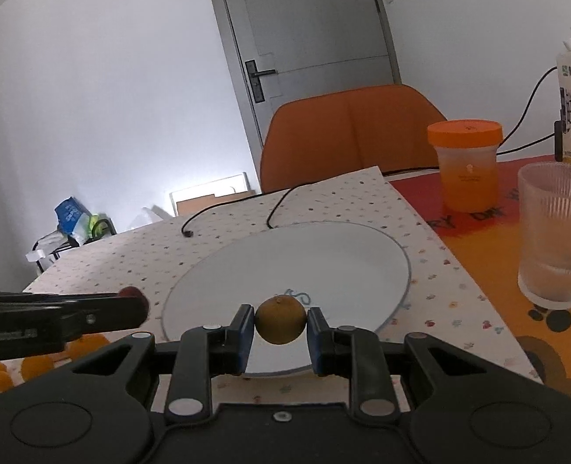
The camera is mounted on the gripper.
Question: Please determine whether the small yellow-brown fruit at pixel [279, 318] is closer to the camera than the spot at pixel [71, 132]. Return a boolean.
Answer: True

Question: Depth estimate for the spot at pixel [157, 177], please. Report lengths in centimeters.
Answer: Somewhere near 180.6cm.

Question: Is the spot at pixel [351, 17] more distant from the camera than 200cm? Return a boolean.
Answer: False

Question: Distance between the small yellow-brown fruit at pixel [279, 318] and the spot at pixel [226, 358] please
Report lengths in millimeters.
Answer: 39mm

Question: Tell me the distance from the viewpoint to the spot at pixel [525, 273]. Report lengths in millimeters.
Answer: About 216mm.

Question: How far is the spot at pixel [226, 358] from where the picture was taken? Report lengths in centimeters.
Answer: It's 9.1cm away.

